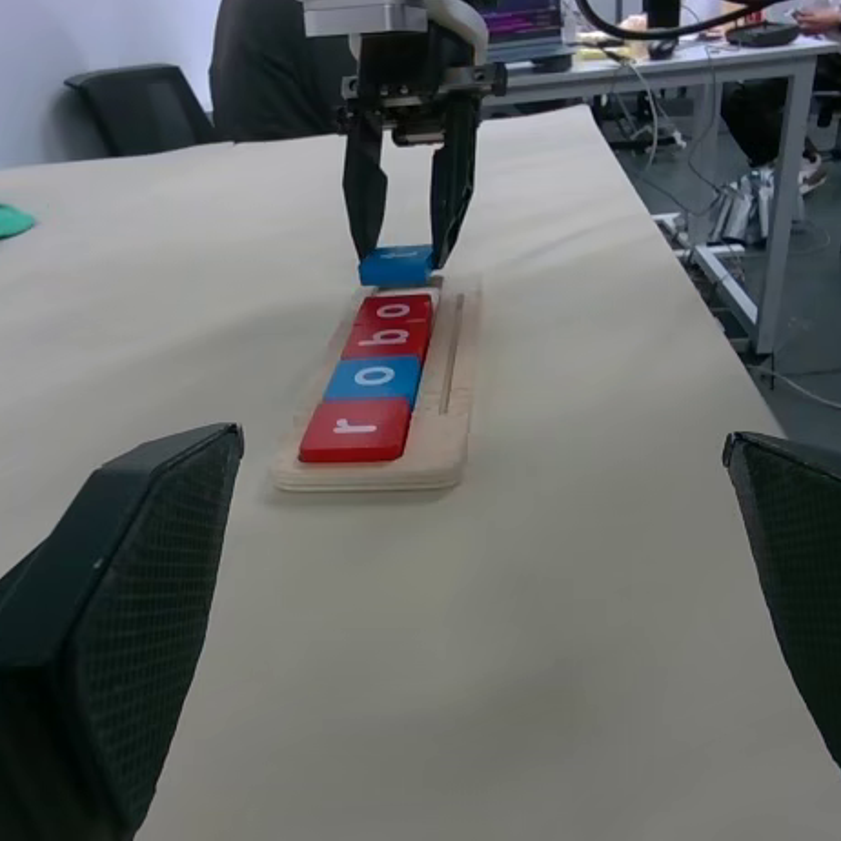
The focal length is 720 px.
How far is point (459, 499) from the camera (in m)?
0.206
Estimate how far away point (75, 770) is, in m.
0.060
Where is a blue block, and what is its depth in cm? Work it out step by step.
Location: (359, 377)
Edges: (334, 374), (419, 383)
Apparent size = √((419 − 334)² + (383 − 374)²) = 85 px
True size ≈ 3.1 cm
Distance = focal length × true size / apparent size = 720 × 3.1 / 85 = 26.3 cm
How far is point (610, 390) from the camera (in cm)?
25.0
